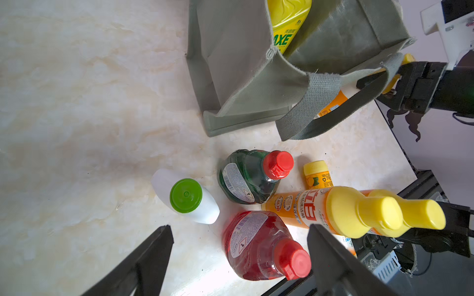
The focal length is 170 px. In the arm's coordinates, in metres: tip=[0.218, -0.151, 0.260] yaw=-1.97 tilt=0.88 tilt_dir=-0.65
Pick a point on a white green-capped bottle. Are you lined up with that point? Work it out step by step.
White green-capped bottle: at (188, 198)
Where the gripper would land if lowered vertically: (212, 224)
Offset right in the picture ~ -0.029 m
Offset up in the picture ~ 0.022 m
Picture right, in the arm's axes = (cos(yaw), sin(yaw)) = (cos(-1.97), sin(-1.97)) = (-0.389, -0.921)
Picture up, in the arm's axes = (-sin(yaw), cos(yaw)) = (0.921, -0.389)
Move = offset right * picture right + offset up * picture up = -0.029 * (-0.389, -0.921) + 0.022 * (0.921, -0.389) = (0.032, 0.018) m
Target = tip + move = (0.218, -0.151) + (0.032, 0.018) = (0.250, -0.133) m
Distance to move = sqrt(0.032**2 + 0.018**2) = 0.037 m
Lined up (within 0.02 m)? 0.037 >= 0.02, so no
